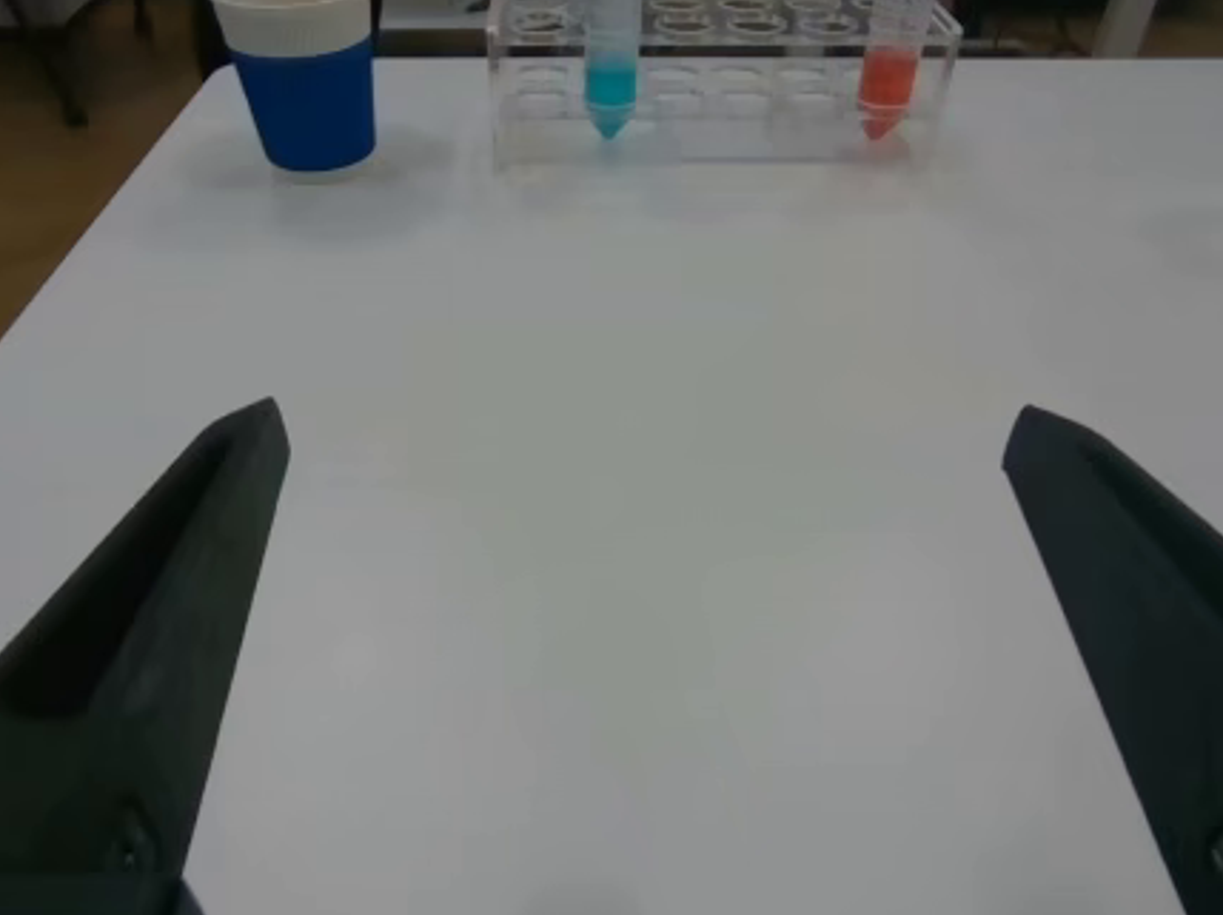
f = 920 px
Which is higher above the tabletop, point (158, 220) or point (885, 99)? Point (885, 99).
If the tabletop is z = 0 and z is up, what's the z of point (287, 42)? 0.08 m.
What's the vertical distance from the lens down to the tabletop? 0.23 m.
